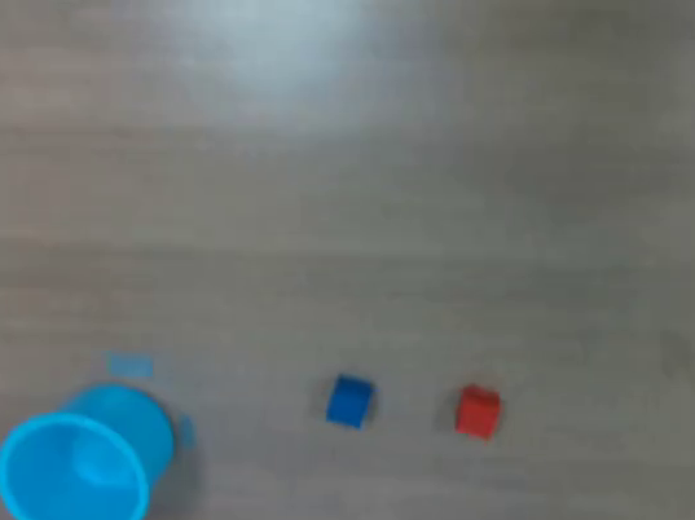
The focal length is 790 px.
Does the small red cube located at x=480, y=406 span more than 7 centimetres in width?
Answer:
no
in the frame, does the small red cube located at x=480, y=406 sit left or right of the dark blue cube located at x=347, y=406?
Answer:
right
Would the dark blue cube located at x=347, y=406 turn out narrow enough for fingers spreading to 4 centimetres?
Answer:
yes
